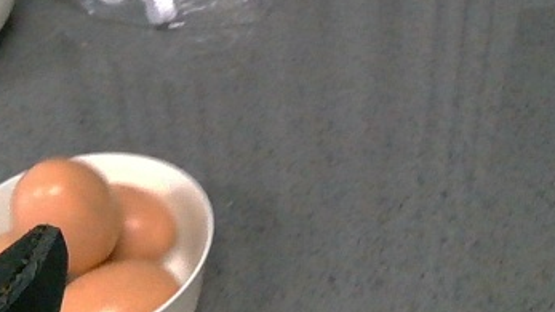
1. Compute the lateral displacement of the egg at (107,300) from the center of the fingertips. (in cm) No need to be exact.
7 centimeters left
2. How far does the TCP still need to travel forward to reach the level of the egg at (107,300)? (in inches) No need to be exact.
roughly 4 inches
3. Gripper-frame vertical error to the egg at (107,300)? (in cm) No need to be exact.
12 centimeters down
